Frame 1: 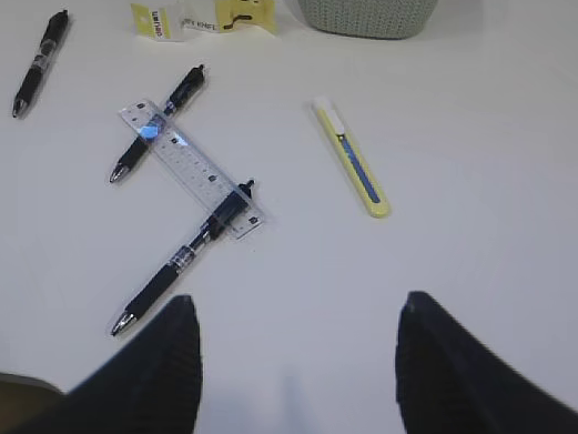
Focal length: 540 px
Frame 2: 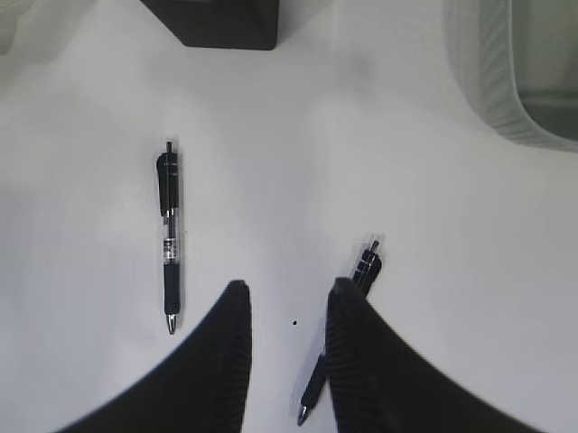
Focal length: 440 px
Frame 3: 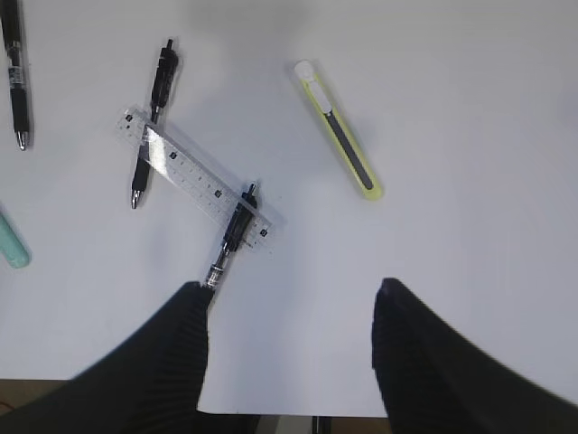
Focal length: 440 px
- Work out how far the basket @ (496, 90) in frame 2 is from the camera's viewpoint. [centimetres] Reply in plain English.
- That's 25.6 centimeters.
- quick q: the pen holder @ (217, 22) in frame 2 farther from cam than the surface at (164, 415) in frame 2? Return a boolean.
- true
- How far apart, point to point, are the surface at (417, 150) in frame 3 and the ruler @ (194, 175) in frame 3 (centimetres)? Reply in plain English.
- The distance is about 18.4 centimeters.
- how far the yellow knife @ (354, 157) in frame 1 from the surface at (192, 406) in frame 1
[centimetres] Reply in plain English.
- I get 33.6 centimeters.
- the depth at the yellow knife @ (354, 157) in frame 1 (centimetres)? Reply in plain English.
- Looks like 42.7 centimeters.
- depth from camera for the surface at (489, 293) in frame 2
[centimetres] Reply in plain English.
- 31.8 centimeters.
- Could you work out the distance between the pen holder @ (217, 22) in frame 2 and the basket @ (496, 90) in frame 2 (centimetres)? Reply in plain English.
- ~17.7 centimeters
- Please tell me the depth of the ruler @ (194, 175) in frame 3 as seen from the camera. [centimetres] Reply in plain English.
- Around 36.8 centimeters.
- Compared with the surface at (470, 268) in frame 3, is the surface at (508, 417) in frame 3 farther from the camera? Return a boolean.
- false
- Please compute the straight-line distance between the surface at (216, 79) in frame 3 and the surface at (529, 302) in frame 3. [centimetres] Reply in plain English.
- About 31.2 centimeters.
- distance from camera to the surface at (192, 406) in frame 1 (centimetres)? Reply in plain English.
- It's 11.0 centimeters away.
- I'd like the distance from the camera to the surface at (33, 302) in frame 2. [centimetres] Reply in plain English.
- Roughly 36.5 centimeters.
